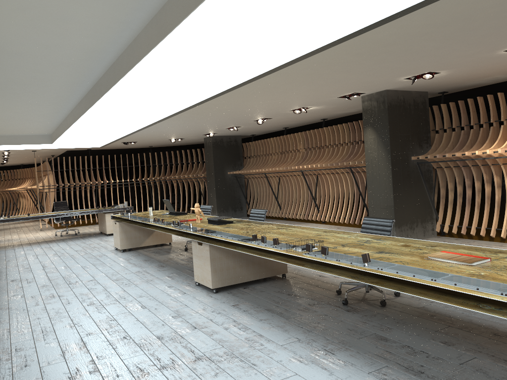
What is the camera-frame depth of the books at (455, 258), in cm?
303.9
